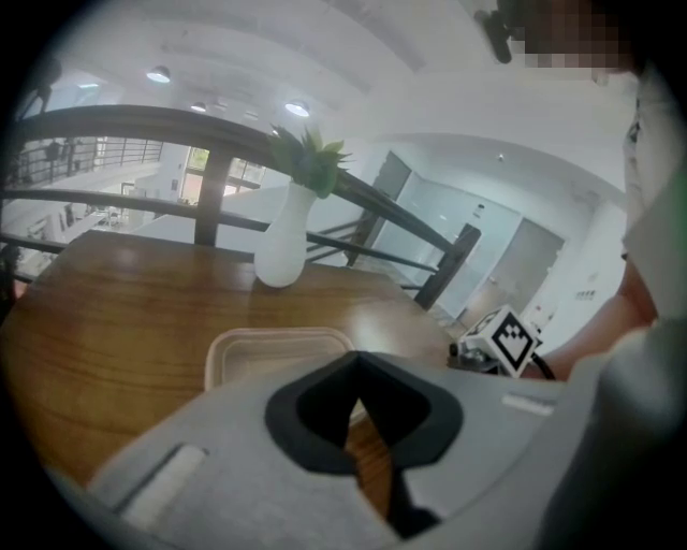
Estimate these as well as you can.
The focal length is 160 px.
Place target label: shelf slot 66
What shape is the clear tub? Rectangular with rounded corners
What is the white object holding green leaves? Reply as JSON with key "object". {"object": "vase"}
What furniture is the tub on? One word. Table
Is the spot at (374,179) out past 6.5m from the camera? No.
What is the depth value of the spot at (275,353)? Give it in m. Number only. 0.183
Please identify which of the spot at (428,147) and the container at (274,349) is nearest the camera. container at (274,349)
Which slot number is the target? The target is shelf slot 66.
